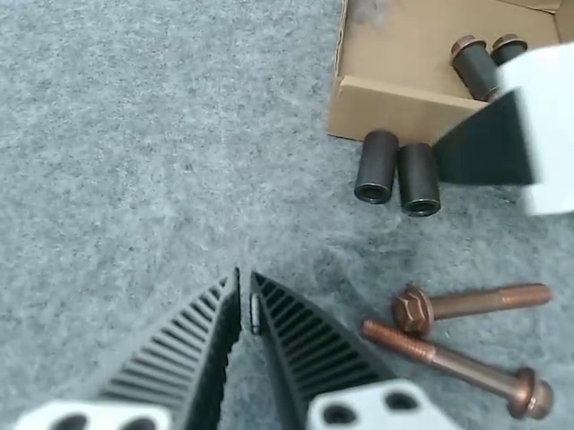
Q1. Which is at a greater distance from the camera, the spot at (397, 290) or the spot at (239, 404)?
A1. The spot at (397, 290).

Q2. I need to know if the spot at (516, 202) is closer than 27 cm to the camera.
A2. Yes.

Q3. From where the camera is, is the spot at (231, 279) the more distant one compared to the spot at (51, 375)?
A3. No.

Q4. whats closer to the camera the spot at (230, 265) or the spot at (372, 374)
A4. The spot at (372, 374).

